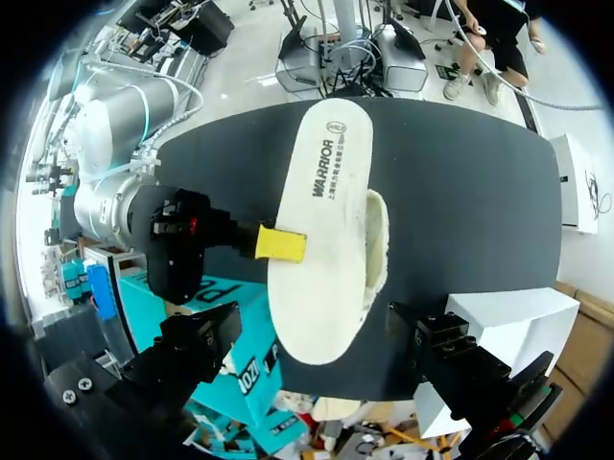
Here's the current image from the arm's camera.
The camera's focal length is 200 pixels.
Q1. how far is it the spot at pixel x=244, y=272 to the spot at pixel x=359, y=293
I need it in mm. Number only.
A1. 307

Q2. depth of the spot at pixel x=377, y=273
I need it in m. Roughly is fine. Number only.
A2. 0.25

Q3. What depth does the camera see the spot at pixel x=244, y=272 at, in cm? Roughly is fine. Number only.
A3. 40

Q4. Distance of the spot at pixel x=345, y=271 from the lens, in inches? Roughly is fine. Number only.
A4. 6

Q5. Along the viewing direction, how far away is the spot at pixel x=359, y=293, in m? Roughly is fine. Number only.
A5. 0.16

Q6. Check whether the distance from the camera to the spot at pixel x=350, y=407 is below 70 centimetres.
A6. no

